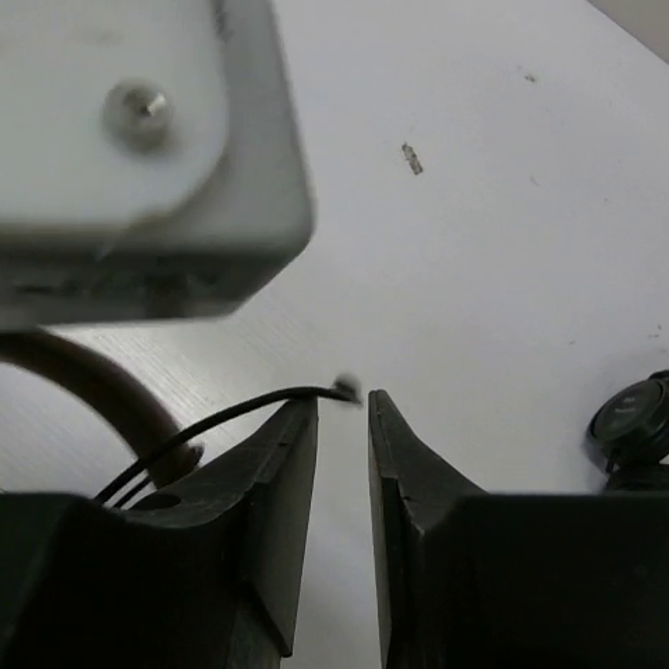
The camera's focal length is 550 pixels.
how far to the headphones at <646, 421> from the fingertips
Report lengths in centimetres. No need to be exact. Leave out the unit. 30
